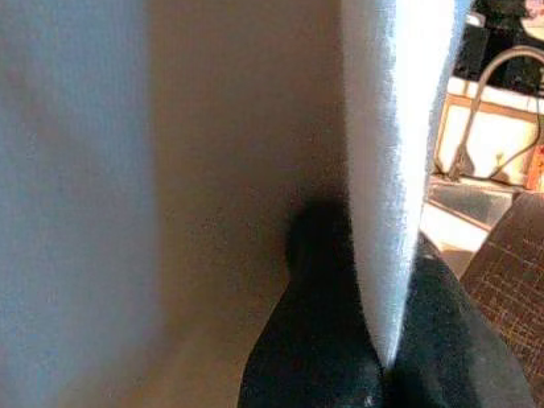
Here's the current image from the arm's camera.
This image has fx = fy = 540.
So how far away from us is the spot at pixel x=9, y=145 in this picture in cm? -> 8.2
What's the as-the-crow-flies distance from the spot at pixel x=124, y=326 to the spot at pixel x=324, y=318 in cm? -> 4.4
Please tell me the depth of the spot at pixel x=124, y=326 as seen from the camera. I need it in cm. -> 9.2
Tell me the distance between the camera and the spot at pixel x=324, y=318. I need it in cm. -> 6.1
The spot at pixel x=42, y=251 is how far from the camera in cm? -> 8.8
